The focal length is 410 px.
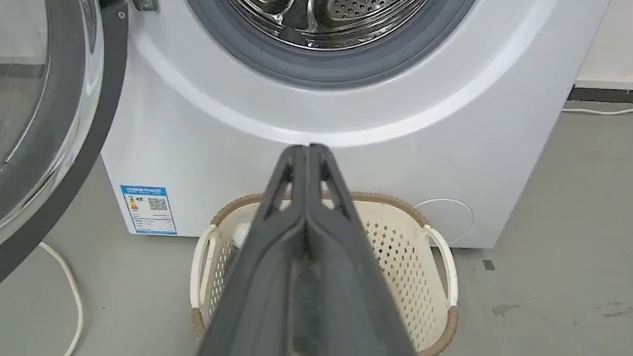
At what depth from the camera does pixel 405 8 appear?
474mm

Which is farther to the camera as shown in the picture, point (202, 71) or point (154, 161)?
point (154, 161)

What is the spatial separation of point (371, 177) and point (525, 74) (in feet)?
0.780

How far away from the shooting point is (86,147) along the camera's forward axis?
1.313ft

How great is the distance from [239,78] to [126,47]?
0.135 metres

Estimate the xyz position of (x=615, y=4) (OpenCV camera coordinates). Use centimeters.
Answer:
(71.9, -41.4, 90.8)

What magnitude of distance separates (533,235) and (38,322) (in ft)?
2.685

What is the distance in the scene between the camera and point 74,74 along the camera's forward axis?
309 millimetres

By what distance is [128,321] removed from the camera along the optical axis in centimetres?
60.3

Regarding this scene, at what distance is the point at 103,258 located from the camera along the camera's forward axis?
0.679 meters

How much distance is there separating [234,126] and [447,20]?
29.0cm

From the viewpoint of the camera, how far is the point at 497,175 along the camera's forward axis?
566 millimetres

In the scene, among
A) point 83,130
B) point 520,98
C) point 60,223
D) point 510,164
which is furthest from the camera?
point 60,223

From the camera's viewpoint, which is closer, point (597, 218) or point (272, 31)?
point (272, 31)

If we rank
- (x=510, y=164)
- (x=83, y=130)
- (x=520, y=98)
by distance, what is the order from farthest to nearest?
(x=510, y=164) → (x=520, y=98) → (x=83, y=130)

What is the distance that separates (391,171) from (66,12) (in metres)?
0.419

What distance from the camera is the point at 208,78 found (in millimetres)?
495

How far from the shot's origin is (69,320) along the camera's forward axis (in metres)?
0.598

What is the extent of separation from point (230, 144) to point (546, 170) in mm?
708

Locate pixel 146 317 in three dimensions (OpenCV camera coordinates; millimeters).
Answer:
(-248, 202, 607)

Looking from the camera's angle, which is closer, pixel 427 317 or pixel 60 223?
pixel 427 317

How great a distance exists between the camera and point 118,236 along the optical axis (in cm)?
71.2

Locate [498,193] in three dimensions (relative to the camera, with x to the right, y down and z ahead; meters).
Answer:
(0.264, 0.023, 0.591)
